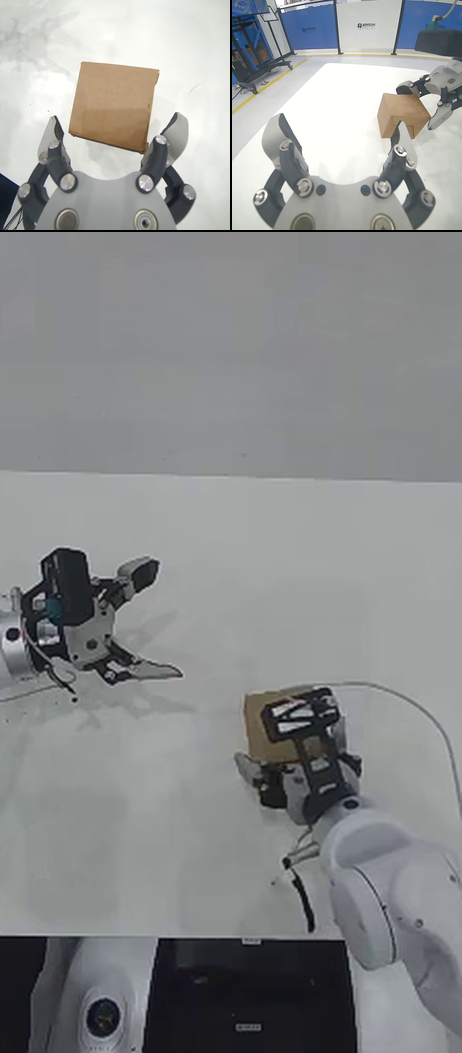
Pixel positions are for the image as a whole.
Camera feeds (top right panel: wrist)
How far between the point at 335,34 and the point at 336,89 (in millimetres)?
2946

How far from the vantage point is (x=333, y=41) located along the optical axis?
108.69 inches

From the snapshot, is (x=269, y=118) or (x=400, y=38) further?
(x=400, y=38)

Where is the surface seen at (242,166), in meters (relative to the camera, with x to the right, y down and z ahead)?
(-0.233, 0.115, 0.209)

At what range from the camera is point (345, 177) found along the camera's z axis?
0.642 ft

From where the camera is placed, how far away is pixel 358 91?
417mm

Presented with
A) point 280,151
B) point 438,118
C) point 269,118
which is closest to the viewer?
point 280,151

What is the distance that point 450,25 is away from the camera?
1982 mm

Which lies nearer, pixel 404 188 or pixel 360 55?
pixel 404 188

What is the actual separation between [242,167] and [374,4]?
10.399 ft

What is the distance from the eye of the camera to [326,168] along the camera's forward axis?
0.208 meters

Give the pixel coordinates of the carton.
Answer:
[405, 109]

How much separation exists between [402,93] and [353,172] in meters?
0.224

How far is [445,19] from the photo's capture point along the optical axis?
76.58 inches

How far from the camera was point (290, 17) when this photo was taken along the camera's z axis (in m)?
2.521

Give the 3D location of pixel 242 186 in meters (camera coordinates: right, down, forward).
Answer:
(-0.206, 0.141, 0.180)

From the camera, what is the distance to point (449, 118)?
1.010 feet

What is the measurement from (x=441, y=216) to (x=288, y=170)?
0.246 m
